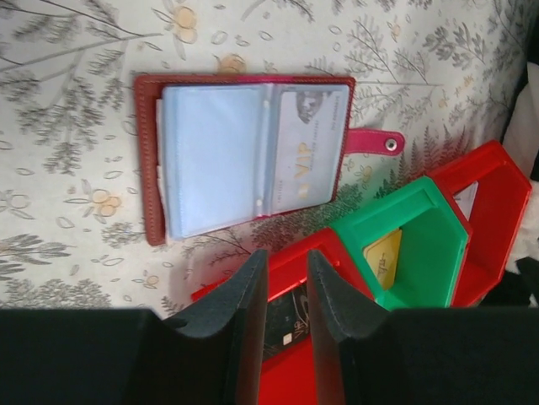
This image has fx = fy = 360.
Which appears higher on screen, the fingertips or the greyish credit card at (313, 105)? The greyish credit card at (313, 105).
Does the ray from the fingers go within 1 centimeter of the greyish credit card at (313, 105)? No.
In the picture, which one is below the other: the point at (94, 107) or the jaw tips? The jaw tips.
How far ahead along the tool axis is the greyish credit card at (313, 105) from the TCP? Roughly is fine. Approximately 0.13 meters.
